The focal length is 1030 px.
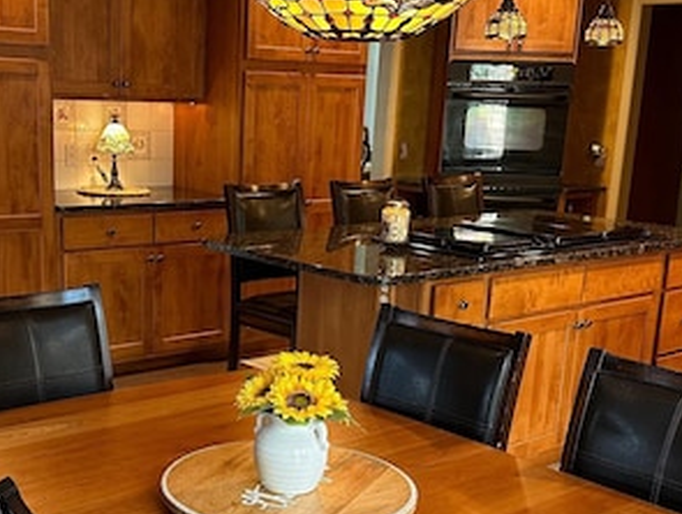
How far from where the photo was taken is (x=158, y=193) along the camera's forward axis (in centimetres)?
565

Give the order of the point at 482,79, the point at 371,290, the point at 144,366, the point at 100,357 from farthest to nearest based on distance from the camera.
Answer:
the point at 482,79
the point at 144,366
the point at 371,290
the point at 100,357

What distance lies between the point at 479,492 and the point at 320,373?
16.0 inches

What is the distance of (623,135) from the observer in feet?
23.3

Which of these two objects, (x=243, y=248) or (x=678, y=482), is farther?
(x=243, y=248)

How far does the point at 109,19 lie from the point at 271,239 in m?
1.85

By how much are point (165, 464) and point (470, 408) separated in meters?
0.74

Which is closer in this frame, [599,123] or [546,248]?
[546,248]

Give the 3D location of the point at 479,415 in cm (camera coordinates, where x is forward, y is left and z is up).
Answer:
(235, -31, -36)

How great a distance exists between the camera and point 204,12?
5587mm

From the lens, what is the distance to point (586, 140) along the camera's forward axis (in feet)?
23.8

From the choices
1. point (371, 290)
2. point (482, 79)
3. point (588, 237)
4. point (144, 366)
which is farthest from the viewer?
point (482, 79)

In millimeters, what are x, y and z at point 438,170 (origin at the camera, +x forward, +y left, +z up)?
(6936, -625, 558)

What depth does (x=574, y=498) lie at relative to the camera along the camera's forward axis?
6.39 feet

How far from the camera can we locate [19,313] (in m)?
2.44

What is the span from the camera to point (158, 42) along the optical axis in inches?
214

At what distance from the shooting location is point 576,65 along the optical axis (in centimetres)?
711

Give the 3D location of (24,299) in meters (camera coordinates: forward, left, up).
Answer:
(2.45, 0.77, -0.10)

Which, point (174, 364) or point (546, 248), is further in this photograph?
point (174, 364)

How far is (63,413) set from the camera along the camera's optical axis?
2283 mm

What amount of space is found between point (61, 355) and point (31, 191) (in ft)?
7.76

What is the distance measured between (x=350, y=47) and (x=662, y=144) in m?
2.86

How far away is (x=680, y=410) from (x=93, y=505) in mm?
1121
